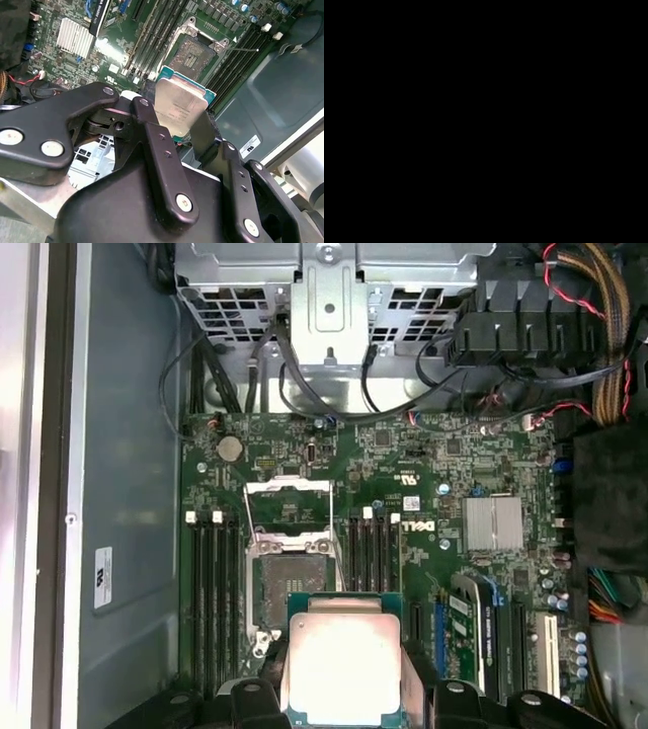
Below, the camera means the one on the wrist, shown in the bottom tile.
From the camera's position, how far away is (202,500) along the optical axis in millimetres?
322

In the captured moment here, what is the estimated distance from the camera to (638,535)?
0.24 metres

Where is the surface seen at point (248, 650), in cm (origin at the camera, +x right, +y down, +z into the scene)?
(-5.8, 12.6, 31.4)

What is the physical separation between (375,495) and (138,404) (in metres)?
0.18

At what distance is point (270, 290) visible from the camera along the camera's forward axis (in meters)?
0.26

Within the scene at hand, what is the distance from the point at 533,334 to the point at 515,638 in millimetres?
224

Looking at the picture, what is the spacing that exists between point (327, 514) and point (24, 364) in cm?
29.5

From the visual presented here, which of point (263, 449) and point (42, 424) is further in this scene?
point (263, 449)

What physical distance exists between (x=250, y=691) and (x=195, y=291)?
24.8cm

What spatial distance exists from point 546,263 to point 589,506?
16.5cm

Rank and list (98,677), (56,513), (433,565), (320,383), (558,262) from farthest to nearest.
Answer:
(320,383)
(433,565)
(558,262)
(98,677)
(56,513)

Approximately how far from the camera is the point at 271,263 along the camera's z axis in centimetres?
25.2

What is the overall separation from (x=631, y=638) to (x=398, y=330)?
284 millimetres

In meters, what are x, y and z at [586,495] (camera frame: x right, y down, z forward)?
(0.189, 0.004, 0.284)

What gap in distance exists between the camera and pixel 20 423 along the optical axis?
1.128 feet

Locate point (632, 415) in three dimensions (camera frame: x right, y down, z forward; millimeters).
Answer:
(202, -49, 259)

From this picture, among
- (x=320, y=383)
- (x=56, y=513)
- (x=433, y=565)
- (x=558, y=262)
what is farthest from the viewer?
(x=320, y=383)

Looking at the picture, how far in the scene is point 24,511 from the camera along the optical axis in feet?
1.11

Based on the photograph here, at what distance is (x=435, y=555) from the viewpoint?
0.32 meters

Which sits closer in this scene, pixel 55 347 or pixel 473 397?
pixel 55 347

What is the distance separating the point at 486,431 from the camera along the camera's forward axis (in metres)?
0.33

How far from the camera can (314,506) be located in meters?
0.32

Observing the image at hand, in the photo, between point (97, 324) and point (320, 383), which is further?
point (320, 383)
